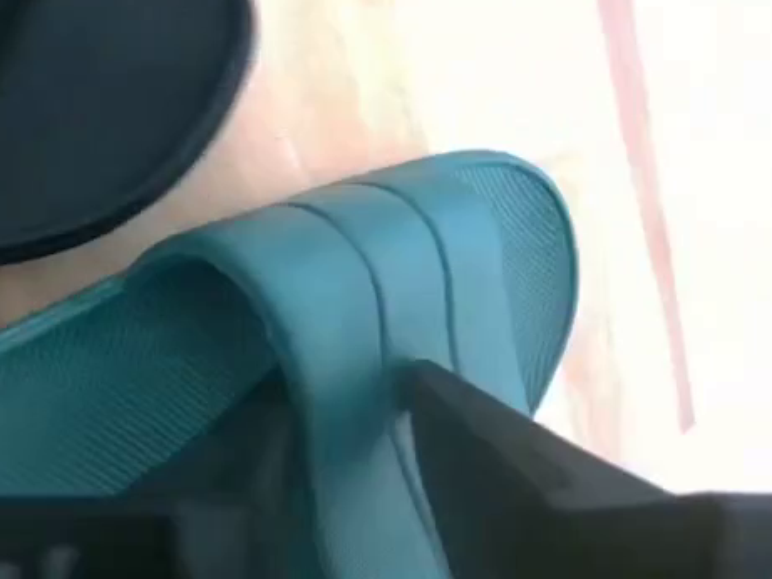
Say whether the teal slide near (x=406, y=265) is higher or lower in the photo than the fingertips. In the photo, the teal slide near (x=406, y=265) appears higher than the fingertips.
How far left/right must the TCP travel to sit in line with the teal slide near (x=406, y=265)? Something like 0.9 centimetres right.
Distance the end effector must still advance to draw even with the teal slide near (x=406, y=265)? Around 0.8 centimetres forward.
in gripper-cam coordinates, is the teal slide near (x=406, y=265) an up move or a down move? Up from the camera's view.
